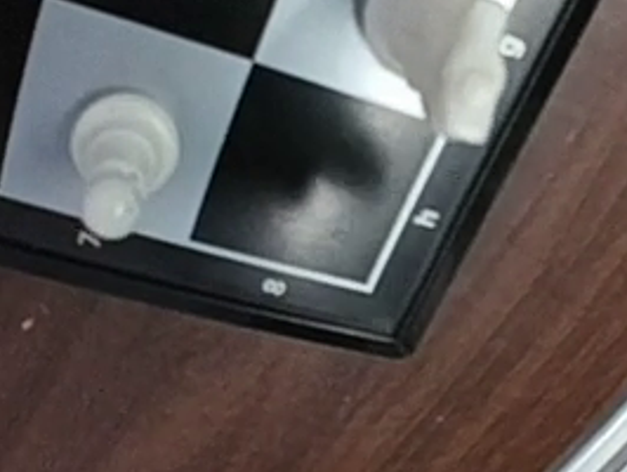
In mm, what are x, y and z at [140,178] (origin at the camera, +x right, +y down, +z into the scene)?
(-23, -7, 102)

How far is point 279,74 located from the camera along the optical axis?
0.373 ft

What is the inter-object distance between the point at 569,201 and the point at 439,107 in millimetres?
73

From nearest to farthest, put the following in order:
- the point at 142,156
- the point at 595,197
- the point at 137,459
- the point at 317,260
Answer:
the point at 142,156 < the point at 317,260 < the point at 595,197 < the point at 137,459

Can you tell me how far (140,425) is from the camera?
168 millimetres

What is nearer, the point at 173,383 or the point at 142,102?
the point at 142,102

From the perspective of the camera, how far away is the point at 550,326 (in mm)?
169

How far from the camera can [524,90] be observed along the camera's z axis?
0.119 meters

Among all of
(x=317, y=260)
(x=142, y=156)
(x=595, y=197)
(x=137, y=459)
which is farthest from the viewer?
(x=137, y=459)

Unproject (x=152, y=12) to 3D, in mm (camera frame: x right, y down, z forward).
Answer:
(-23, -30, 107)

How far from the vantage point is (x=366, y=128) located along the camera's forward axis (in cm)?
12.0

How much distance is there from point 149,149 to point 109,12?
2.0cm

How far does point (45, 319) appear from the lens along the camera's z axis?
151 mm

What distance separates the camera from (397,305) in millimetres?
139

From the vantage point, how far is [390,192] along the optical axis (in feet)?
0.413

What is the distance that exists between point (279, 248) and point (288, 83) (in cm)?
2.8

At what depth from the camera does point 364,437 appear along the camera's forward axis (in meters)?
0.179

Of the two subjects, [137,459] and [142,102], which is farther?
[137,459]

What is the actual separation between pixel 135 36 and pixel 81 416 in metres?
0.091

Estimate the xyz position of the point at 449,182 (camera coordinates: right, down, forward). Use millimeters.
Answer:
(22, -9, 127)

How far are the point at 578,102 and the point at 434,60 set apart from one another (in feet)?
0.198

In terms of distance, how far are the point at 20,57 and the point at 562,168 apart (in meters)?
0.099
